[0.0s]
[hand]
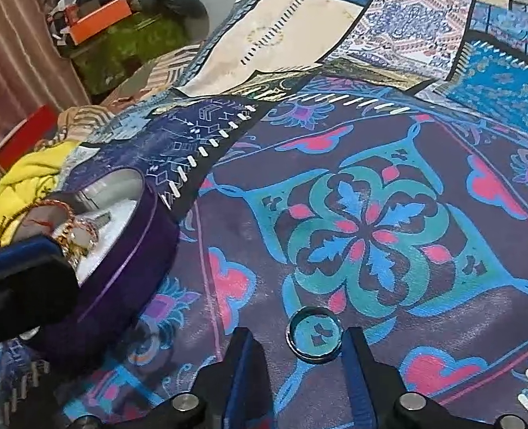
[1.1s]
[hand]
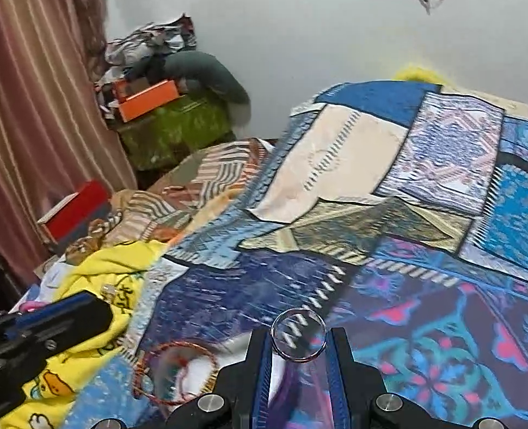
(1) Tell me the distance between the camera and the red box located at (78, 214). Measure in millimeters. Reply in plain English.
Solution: Around 1106 millimeters.
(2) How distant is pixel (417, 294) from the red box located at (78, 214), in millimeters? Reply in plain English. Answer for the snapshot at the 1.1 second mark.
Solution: Straight line: 1185 millimeters.
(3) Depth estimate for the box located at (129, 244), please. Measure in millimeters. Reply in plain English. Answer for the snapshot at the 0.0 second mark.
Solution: It's about 134 millimeters away.
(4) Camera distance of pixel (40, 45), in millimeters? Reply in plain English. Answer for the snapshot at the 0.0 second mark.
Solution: I'd say 1294 millimeters.
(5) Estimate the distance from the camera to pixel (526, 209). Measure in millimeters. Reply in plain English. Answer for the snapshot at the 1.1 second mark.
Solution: I'd estimate 379 millimeters.
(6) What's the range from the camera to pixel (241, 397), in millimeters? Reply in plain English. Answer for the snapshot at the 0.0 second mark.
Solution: 82 millimeters or so.
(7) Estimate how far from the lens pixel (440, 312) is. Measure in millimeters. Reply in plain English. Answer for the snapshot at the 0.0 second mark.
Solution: About 101 millimeters from the camera.
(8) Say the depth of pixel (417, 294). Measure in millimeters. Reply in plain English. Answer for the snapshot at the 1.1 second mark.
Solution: About 237 millimeters.
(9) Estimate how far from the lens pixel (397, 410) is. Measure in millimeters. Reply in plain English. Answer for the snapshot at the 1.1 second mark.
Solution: 66 millimeters, roughly.
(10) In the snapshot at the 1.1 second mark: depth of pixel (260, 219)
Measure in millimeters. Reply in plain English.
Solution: About 502 millimeters from the camera.
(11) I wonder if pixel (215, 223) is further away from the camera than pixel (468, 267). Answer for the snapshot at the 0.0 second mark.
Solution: yes
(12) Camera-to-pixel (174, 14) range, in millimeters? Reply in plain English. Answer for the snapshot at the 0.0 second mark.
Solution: Its depth is about 1417 millimeters.
